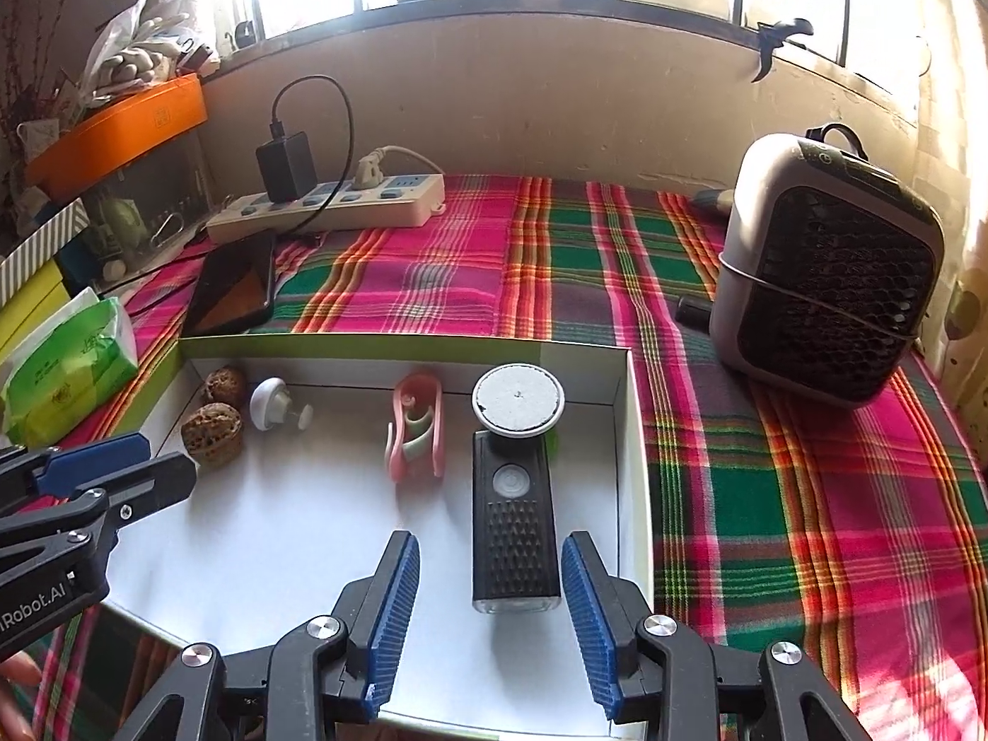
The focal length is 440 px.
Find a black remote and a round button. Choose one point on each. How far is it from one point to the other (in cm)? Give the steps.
Black remote: pixel (515, 529), depth: about 13.6 cm
Round button: pixel (510, 481), depth: about 14.7 cm
Gap across the image: about 1.4 cm
Depth gap = 14.7 - 13.6 = 1.1 cm
Distance = sqrt(gap across the image^2 + depth gap^2) = sqrt(1.4^2 + 1.1^2) = 1.8 cm
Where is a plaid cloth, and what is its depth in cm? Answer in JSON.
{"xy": [849, 535], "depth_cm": 14.5}
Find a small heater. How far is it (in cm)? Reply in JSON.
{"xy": [833, 252], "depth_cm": 13.1}
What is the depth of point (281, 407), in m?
0.184
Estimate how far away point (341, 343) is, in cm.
18.8
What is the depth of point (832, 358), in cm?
16.2
